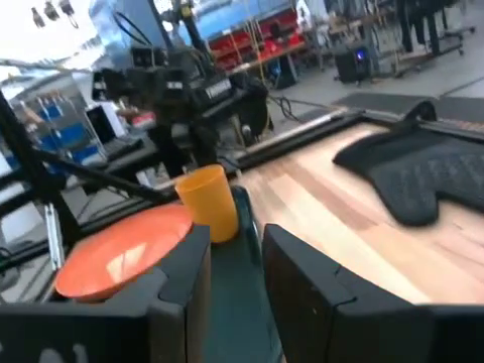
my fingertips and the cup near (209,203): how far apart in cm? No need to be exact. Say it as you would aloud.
thirty-six centimetres
